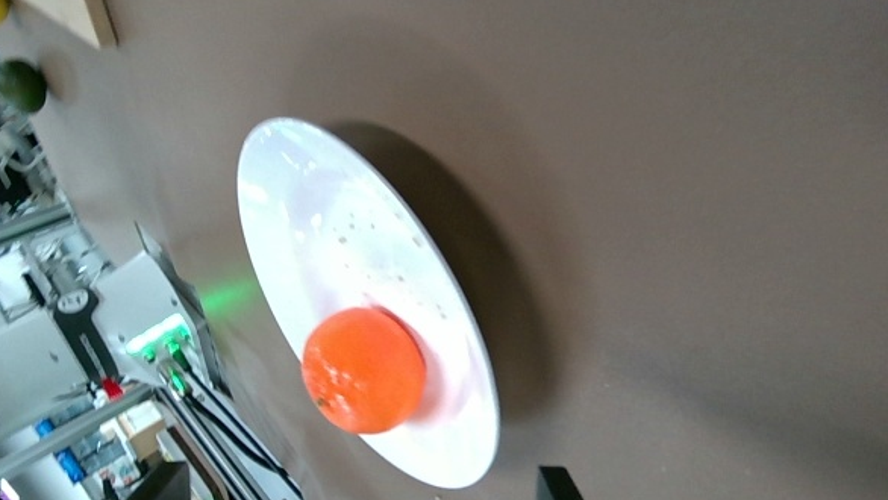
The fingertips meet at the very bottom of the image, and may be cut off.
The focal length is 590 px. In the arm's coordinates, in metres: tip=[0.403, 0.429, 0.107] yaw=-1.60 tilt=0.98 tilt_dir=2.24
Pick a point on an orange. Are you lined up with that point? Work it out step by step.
Orange: at (364, 368)
Where the gripper would land if lowered straight down: (589, 303)
Error right in the picture ~ -0.094 m
Error up in the picture ~ -0.087 m
Picture right, in the arm's axes = (cos(yaw), sin(yaw)) = (cos(-1.60), sin(-1.60)) = (-0.029, -1.000)
Picture up, in the arm's axes = (-sin(yaw), cos(yaw)) = (1.000, -0.029)
Move = error right * picture right + error up * picture up = -0.094 * (-0.029, -1.000) + (-0.087) * (1.000, -0.029) = (-0.084, 0.097) m
Goal = tip + move = (0.403, 0.429) + (-0.084, 0.097) = (0.319, 0.526) m
Distance to move = sqrt((-0.084)**2 + 0.097**2) = 0.128 m
Lined up (within 0.02 m)? 0.128 >= 0.02, so no
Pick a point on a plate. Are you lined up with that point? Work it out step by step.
Plate: at (334, 240)
Where the gripper would land if lowered straight down: (589, 303)
Error right in the picture ~ -0.161 m
Error up in the picture ~ -0.057 m, ignoring height (the point only appears above the landing spot because of the viewpoint)
Picture right, in the arm's axes = (cos(yaw), sin(yaw)) = (cos(-1.60), sin(-1.60)) = (-0.029, -1.000)
Picture up, in the arm's axes = (-sin(yaw), cos(yaw)) = (1.000, -0.029)
Move = error right * picture right + error up * picture up = -0.161 * (-0.029, -1.000) + (-0.057) * (1.000, -0.029) = (-0.052, 0.163) m
Goal = tip + move = (0.403, 0.429) + (-0.052, 0.163) = (0.351, 0.592) m
Distance to move = sqrt((-0.052)**2 + 0.163**2) = 0.171 m
Lined up (within 0.02 m)? 0.171 >= 0.02, so no
